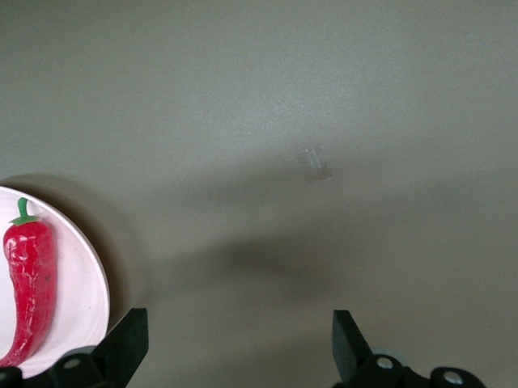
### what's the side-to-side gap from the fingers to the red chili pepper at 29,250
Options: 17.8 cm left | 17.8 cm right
17.8 cm left

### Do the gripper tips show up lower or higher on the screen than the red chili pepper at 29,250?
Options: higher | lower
lower

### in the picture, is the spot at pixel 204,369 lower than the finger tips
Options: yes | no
yes

